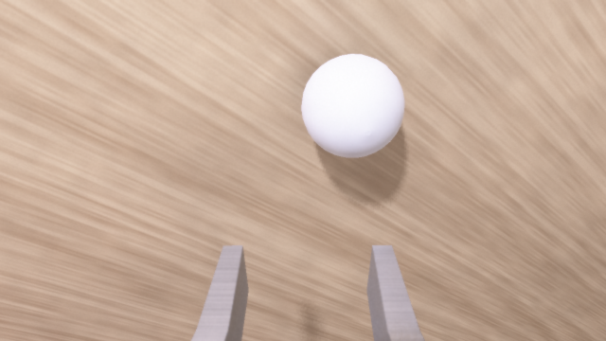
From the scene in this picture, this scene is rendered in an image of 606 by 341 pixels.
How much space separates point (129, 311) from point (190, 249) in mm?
60

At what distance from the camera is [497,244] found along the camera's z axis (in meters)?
0.265

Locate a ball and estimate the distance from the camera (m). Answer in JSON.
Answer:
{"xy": [353, 106], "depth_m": 0.142}

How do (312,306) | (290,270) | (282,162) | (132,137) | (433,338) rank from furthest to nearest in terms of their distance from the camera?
(433,338), (312,306), (290,270), (282,162), (132,137)

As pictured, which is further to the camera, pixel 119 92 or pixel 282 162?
pixel 282 162

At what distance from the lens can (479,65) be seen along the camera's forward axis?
0.184 m

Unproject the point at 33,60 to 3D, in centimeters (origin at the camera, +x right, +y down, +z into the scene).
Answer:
(-9.7, -4.0, 14.8)

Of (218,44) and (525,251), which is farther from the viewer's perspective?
(525,251)

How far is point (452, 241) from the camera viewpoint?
25.4cm

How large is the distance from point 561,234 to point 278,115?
0.214 meters

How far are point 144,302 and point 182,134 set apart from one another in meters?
0.114

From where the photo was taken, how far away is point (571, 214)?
0.261 metres

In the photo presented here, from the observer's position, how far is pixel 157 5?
145 millimetres

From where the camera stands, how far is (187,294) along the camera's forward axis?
23.7cm

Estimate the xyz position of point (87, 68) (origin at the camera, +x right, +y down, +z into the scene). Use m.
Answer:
(-0.080, -0.038, 0.153)

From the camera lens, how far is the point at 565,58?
0.191 m

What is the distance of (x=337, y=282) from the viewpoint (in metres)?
0.257

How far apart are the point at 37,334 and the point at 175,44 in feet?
0.628
